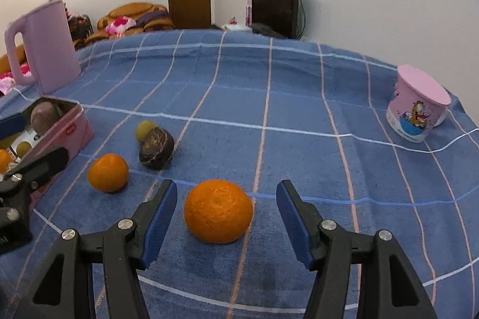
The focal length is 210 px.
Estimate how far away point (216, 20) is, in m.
3.84
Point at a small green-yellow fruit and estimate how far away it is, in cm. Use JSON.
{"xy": [144, 130], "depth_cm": 20.4}
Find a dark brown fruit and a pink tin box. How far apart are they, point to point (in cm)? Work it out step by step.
Dark brown fruit: pixel (156, 148), depth ≈ 17.9 cm
Pink tin box: pixel (69, 130), depth ≈ 18.6 cm
Offset in the image plane ≈ 11.7 cm
Depth offset = 18.6 - 17.9 = 0.7 cm
Straight-line distance = √(offset in the image plane² + depth offset²) = √(11.7² + 0.7²) = 11.7 cm
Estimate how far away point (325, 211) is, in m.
0.14
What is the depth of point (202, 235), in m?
0.12
